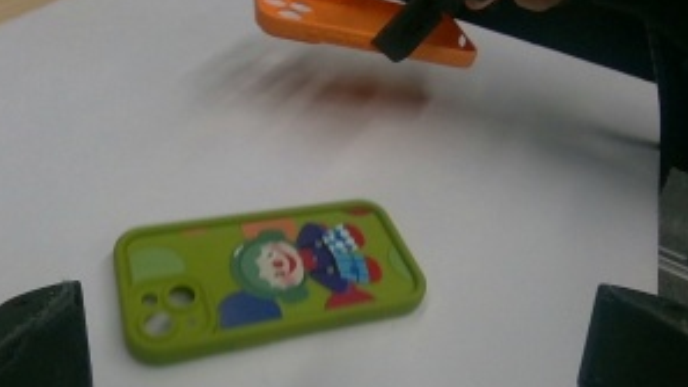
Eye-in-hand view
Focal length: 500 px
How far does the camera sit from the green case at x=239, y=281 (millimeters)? Roughly 246 mm.
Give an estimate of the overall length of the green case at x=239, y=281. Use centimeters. Roughly 14.9 cm.
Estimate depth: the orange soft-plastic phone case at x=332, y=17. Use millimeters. Roughly 349 mm.
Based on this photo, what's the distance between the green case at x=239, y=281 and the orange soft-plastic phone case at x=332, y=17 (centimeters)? Roughly 21.5 cm.
